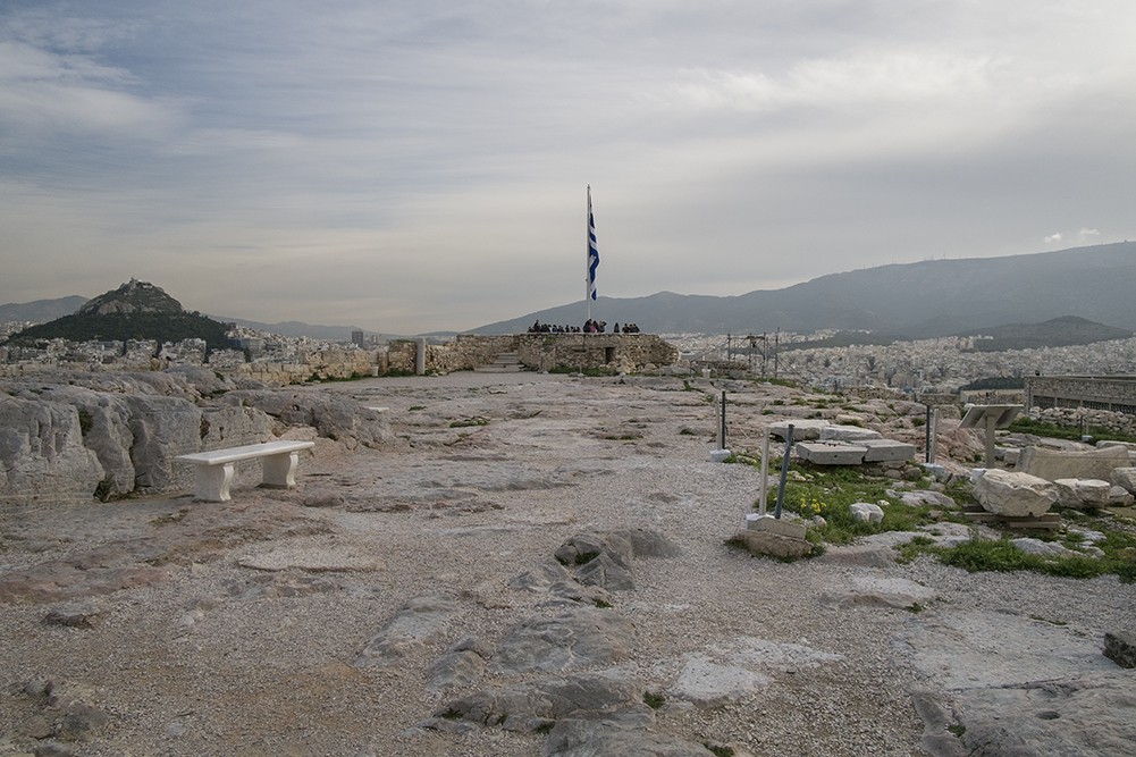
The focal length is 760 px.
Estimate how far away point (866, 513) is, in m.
7.996
